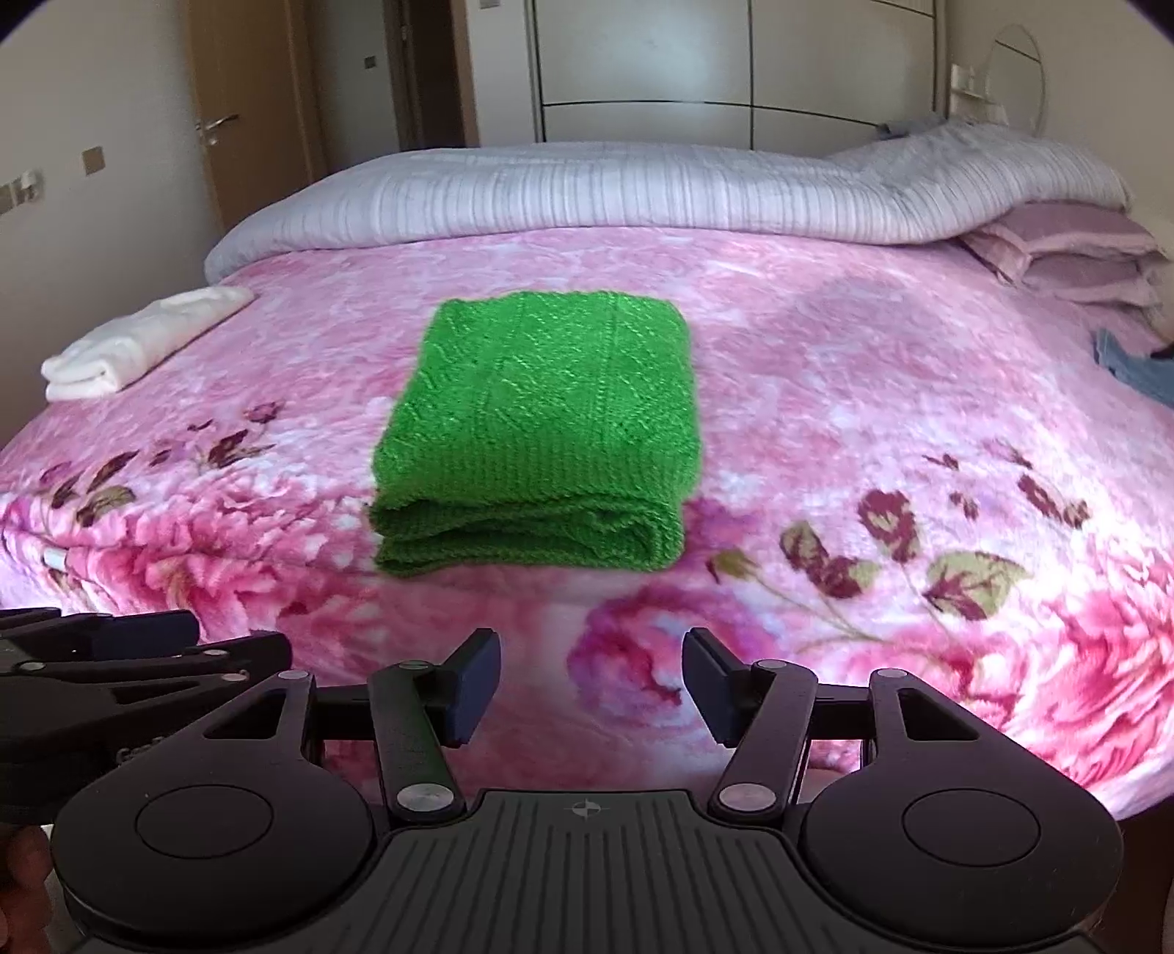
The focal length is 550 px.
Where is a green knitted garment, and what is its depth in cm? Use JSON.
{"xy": [544, 434], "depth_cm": 28.7}
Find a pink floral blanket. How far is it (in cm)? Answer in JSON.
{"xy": [844, 410], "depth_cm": 38.2}
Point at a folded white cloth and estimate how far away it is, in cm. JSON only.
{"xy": [140, 340], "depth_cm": 51.9}
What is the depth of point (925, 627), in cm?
23.1
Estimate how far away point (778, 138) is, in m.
1.744
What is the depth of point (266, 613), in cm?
26.2
